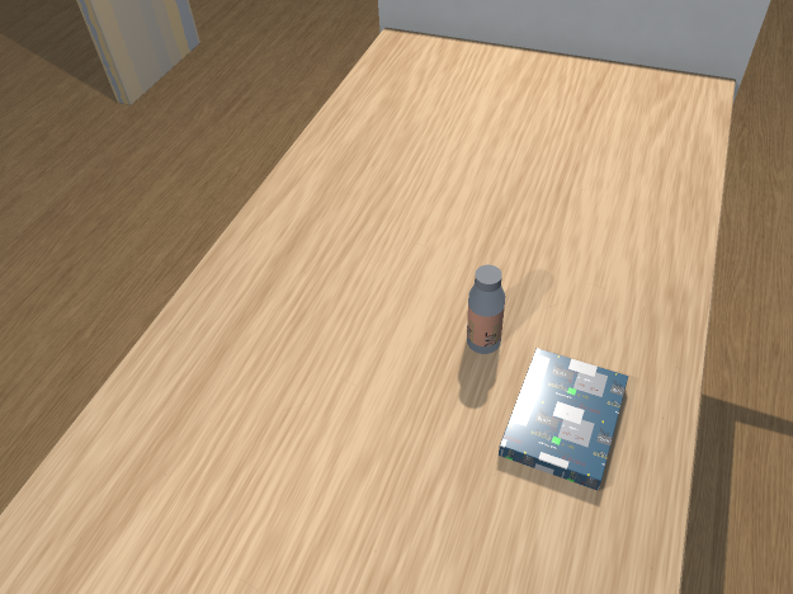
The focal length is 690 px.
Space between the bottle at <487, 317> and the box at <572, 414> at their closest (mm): 45
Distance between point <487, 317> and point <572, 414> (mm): 142
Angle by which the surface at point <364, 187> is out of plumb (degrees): 90
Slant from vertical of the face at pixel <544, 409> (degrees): 90
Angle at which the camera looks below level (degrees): 49
